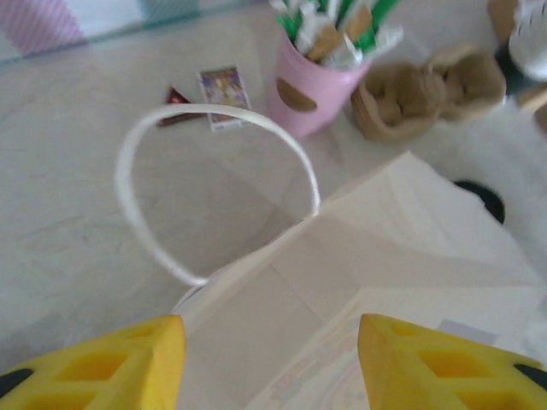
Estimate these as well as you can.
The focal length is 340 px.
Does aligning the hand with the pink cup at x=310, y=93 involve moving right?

Yep.

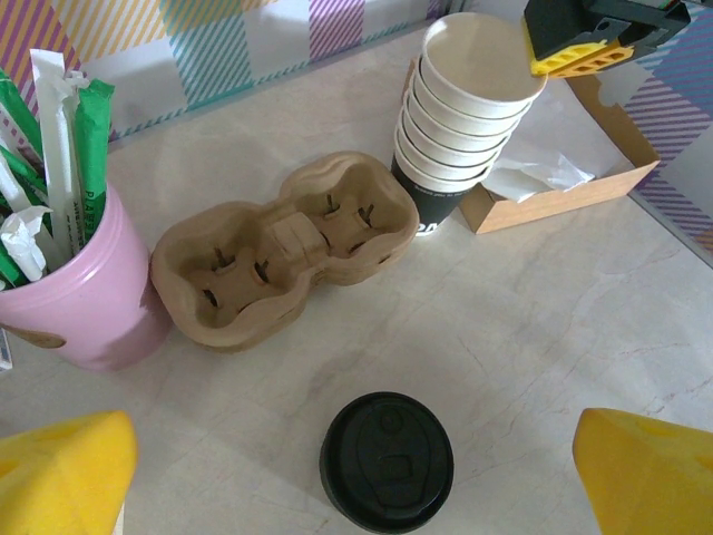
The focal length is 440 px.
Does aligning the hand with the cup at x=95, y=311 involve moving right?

Nope.

